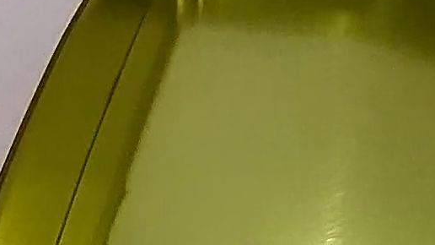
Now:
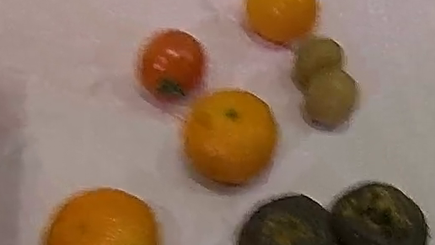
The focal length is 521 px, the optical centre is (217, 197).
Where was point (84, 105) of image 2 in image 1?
out of view
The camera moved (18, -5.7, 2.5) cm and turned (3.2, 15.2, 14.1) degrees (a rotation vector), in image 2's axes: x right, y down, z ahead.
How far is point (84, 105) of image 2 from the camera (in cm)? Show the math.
In image 1: out of view, so can't triangulate
Depth ≈ 22.6 cm
